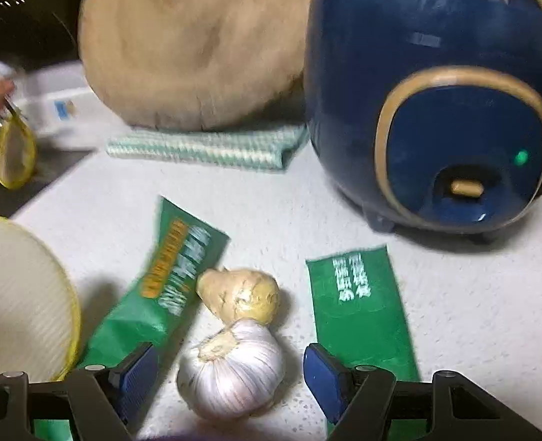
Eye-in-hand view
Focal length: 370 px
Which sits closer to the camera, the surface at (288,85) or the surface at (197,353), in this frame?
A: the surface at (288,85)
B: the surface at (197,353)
B: the surface at (197,353)
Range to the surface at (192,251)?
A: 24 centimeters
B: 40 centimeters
A: 24 centimeters
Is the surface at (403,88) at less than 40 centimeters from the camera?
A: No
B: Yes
B: Yes
